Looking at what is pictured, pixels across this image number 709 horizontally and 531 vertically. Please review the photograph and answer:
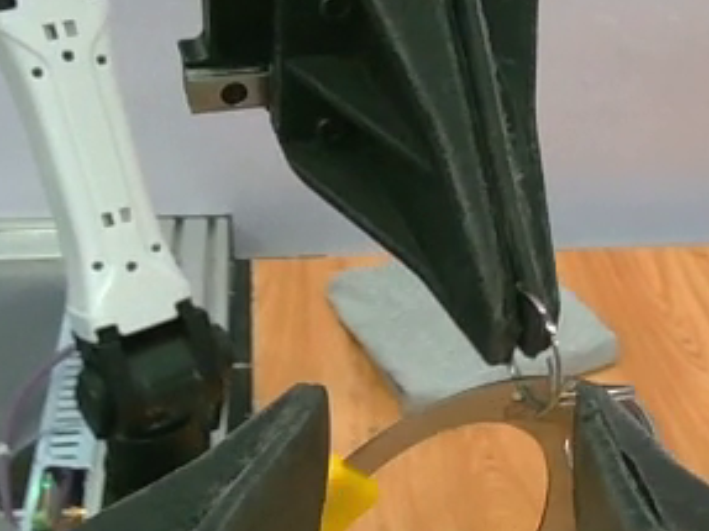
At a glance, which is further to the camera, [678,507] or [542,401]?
[542,401]

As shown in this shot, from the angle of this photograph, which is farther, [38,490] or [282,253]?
[282,253]

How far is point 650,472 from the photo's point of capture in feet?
0.333

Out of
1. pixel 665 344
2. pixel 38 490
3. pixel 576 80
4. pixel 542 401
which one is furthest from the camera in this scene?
pixel 576 80

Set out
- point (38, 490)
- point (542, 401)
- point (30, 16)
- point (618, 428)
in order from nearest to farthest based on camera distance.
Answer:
point (618, 428)
point (542, 401)
point (30, 16)
point (38, 490)

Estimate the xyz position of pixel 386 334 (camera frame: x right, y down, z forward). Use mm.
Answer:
(28, 56, 780)

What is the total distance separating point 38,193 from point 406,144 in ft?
2.512

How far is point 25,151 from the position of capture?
0.873 m

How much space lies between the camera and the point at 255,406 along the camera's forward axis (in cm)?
74.8

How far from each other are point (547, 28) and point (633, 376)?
31.6cm

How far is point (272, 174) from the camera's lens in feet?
3.003

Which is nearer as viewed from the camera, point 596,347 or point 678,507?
point 678,507

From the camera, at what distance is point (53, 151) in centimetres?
55.1

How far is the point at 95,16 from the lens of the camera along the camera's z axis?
0.549m

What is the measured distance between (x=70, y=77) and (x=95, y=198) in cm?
6.7

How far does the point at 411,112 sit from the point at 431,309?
0.626 metres

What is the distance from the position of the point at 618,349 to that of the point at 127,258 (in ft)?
1.405

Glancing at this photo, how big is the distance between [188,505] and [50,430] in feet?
2.174

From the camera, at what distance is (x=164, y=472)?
2.107 feet

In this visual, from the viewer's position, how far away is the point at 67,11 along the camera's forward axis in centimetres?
54.1

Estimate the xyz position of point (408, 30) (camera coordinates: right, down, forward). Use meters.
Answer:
(0.010, -0.042, 0.174)

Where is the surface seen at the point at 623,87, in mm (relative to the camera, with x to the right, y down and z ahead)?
(254, -168, 882)

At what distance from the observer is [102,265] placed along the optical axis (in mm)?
569
